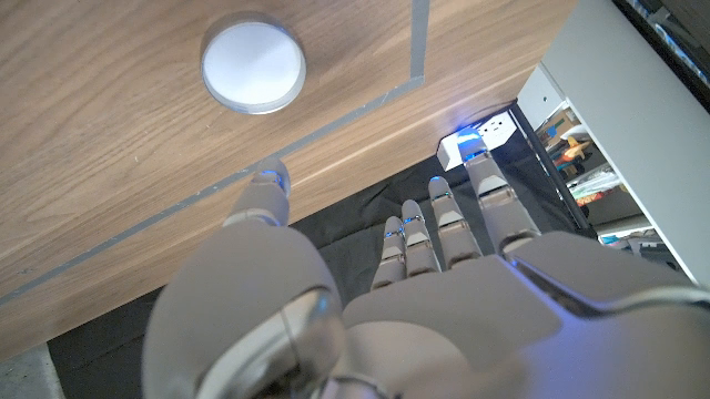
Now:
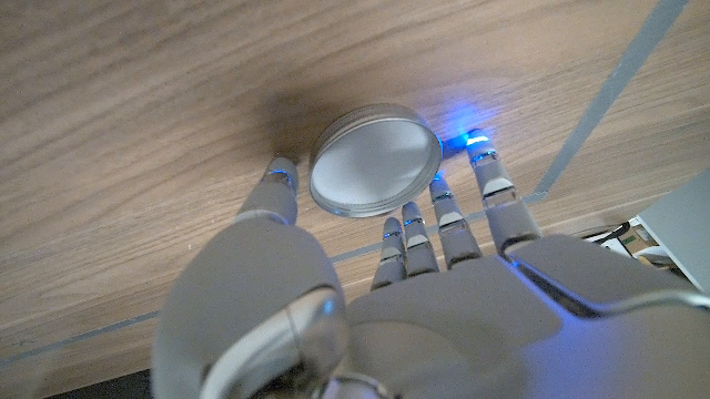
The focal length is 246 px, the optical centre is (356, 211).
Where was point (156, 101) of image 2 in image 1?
[60, 29]
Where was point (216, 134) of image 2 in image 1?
[117, 52]
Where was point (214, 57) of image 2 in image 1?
out of view
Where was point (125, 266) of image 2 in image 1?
[89, 183]
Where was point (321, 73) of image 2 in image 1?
out of view
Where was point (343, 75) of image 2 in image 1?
out of view
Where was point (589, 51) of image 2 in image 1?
out of view
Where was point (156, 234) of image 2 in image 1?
[104, 149]
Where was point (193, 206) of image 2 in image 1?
[124, 119]
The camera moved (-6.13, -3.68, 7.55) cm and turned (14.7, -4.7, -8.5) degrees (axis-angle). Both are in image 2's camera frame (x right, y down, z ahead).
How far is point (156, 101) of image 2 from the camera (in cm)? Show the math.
Match in image 1: (60, 29)
Lens distortion: small, but non-square pixels can throw off triangulation
Estimated depth ≈ 10.2 cm
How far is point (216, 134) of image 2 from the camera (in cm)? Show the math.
Match in image 1: (117, 52)
Lens distortion: small, but non-square pixels can throw off triangulation
Estimated depth ≈ 11.9 cm
